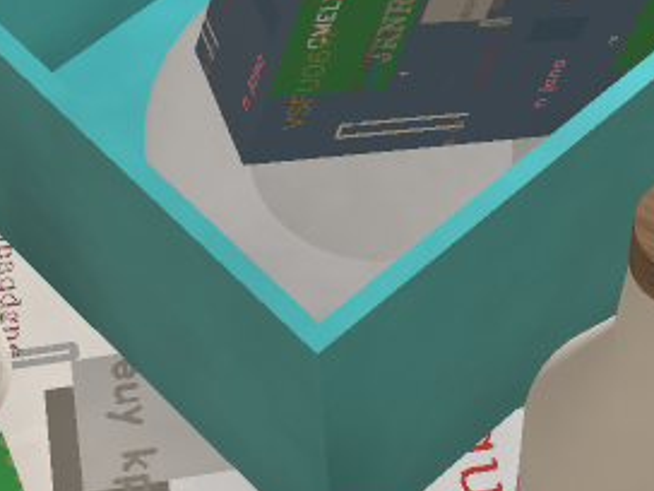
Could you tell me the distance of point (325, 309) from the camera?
834 mm

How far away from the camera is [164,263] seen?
2.370ft

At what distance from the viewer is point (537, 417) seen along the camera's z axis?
613 millimetres

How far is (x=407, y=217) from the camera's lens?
872 mm

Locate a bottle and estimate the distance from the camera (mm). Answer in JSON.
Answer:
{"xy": [638, 484], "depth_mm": 586}
